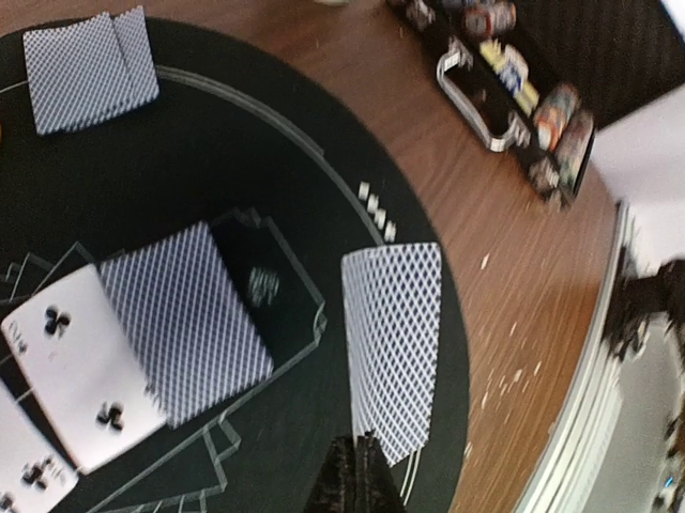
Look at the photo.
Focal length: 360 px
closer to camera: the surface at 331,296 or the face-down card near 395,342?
face-down card near 395,342
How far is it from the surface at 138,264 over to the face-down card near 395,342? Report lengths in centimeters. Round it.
13
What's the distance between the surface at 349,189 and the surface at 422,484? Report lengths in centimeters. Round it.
20
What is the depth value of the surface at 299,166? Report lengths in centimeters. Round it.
21
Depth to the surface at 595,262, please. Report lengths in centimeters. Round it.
40
